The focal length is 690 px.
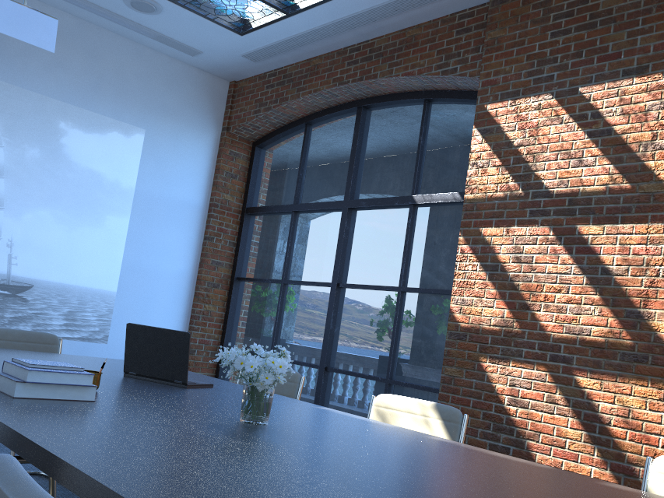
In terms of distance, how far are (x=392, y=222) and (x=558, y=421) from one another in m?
2.66

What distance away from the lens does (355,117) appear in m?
7.22

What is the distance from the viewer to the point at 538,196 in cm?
487

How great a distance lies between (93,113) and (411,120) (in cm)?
329

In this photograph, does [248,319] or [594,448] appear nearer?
[594,448]

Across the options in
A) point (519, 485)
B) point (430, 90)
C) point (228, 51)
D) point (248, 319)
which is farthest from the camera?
point (248, 319)

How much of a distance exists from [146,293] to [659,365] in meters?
5.31

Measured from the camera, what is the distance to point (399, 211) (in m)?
6.49

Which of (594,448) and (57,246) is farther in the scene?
(57,246)

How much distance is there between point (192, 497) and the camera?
138cm

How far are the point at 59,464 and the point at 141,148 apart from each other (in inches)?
251

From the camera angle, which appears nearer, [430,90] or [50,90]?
[430,90]

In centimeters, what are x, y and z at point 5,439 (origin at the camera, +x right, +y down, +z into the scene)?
(-87, 50, 181)

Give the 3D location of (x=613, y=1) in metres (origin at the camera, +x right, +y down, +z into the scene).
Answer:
(1.91, -1.68, 4.74)

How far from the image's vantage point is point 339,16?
6218mm

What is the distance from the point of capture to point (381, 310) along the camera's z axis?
6410 millimetres

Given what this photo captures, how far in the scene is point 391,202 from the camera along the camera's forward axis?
6.50 meters

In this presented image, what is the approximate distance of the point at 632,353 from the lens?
4.17 m

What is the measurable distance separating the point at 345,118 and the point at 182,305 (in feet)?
9.17

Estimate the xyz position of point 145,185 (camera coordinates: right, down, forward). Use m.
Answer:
(-2.05, -0.69, 7.56)

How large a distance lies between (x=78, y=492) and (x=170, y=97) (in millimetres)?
6820

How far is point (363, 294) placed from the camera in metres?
6.63

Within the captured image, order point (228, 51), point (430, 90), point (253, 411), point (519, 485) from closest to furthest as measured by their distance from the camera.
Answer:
point (519, 485)
point (253, 411)
point (430, 90)
point (228, 51)
